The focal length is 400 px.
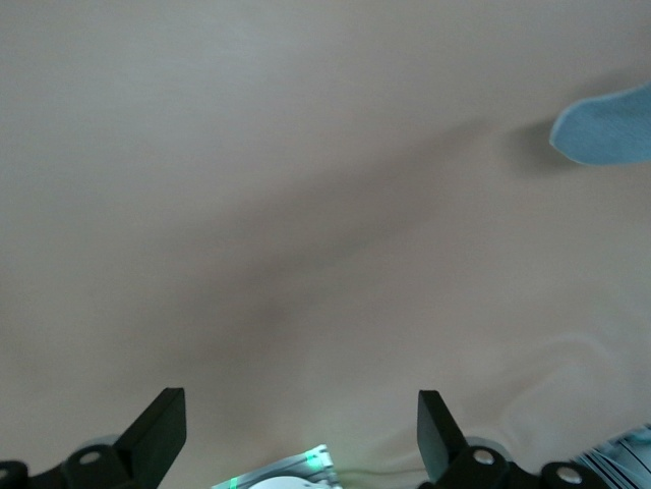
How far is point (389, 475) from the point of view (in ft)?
2.350

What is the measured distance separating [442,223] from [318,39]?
0.978 ft

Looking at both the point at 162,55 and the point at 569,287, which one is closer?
the point at 162,55

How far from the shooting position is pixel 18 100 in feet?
1.380

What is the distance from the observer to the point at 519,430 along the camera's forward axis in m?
0.753

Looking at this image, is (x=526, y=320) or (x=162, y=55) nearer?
(x=162, y=55)

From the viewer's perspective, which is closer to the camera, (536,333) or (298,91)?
(298,91)

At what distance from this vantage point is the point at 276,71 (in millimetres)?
465

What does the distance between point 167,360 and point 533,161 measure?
0.600 metres

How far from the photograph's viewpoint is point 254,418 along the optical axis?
24.18 inches

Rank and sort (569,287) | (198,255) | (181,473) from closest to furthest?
(198,255) → (181,473) → (569,287)

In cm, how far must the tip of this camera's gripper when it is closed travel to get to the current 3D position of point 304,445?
55.7

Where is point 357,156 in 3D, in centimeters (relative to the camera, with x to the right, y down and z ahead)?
(3.8, -12.1, 51.8)

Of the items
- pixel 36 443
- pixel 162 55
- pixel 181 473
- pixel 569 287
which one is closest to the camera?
pixel 162 55

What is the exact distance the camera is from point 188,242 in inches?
19.96

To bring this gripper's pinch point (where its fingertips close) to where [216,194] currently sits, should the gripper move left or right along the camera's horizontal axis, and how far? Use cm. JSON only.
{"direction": "left", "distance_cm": 13.1}

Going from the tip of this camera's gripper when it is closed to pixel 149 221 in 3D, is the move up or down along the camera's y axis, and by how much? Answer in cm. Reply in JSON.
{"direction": "up", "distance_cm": 9.6}

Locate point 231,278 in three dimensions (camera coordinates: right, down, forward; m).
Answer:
(-0.132, 0.040, 0.534)

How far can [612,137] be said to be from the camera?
536mm

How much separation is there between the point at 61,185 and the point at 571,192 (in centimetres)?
70.3

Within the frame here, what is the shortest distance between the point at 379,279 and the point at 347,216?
0.111 metres

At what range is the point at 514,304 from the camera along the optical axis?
0.651m

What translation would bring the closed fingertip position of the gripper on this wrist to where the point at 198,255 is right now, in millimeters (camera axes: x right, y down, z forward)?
(-159, -54, 351)

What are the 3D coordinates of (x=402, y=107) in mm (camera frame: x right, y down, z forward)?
(96, -183, 510)

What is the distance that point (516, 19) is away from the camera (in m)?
0.505

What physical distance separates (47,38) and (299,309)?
42.8 centimetres

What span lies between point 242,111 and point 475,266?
16.05 inches
